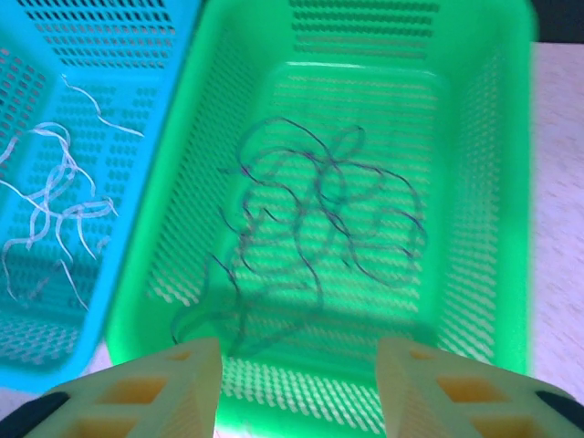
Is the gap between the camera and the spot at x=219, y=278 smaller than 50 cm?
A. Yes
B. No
A.
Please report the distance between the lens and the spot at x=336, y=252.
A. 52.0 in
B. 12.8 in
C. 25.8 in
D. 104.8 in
B.
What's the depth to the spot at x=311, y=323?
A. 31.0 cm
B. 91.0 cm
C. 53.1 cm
A.
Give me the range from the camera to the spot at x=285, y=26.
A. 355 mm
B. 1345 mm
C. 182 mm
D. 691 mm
A.
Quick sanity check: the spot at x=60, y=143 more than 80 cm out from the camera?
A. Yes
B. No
B.
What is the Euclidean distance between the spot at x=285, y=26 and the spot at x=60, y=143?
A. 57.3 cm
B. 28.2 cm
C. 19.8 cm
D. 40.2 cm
B.
